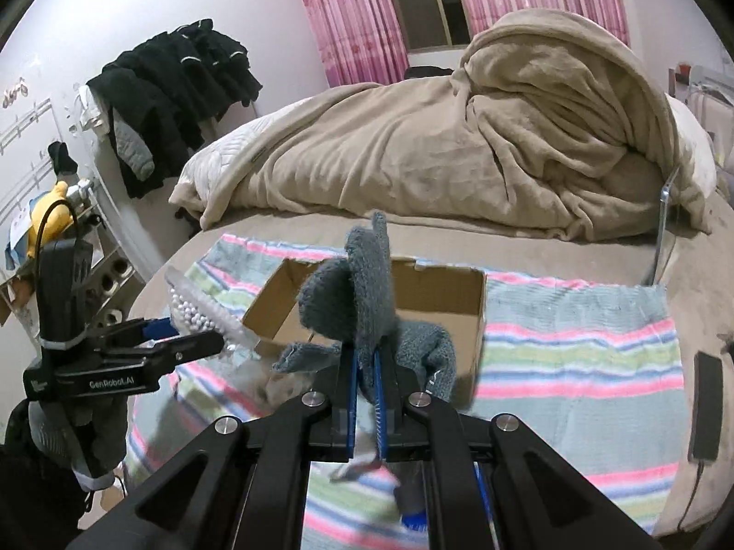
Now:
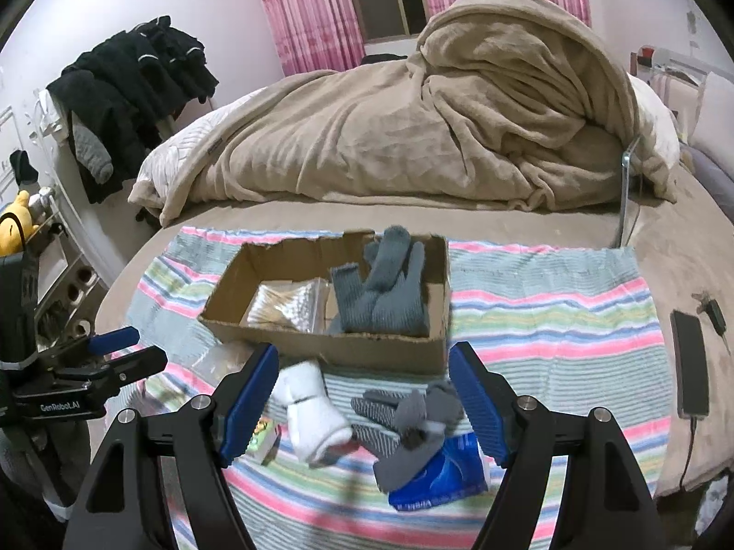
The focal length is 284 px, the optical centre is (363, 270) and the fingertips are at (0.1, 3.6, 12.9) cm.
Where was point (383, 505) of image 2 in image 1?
[397, 524]
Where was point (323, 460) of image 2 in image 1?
[344, 476]
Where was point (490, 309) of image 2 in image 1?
[521, 344]
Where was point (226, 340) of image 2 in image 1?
[262, 354]
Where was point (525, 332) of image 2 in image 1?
[552, 369]
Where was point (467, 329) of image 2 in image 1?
[496, 363]
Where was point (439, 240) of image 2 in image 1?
[478, 274]
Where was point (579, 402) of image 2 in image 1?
[594, 442]
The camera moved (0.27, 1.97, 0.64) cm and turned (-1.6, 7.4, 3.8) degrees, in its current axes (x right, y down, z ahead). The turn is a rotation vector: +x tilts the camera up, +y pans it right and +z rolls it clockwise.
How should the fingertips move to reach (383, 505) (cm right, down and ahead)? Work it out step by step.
Same point in image 1: (397, 524)
Lens distortion: too large to triangulate
Depth by eye ≈ 16.1 cm
Right of the camera ≈ 1.5 cm
Down from the camera ≈ 18.0 cm
Offset = (right, down, depth) - fingertips = (1.5, 18.0, 16.1) - (0.1, 3.6, 12.9) = (1.4, 14.4, 3.2) cm
If I closed now, would that point be between the fingertips? no
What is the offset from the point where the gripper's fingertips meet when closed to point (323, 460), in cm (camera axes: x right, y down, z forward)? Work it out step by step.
Same point in image 1: (344, 476)
Lens distortion: too large to triangulate
Depth by eye ≈ 21.8 cm
Right of the camera ≈ -3.8 cm
Down from the camera ≈ 17.6 cm
Offset = (right, down, depth) - fingertips = (-3.8, 17.6, 21.8) - (0.1, 3.6, 12.9) = (-3.9, 14.0, 8.9) cm
If I closed now, would that point be between the fingertips? no
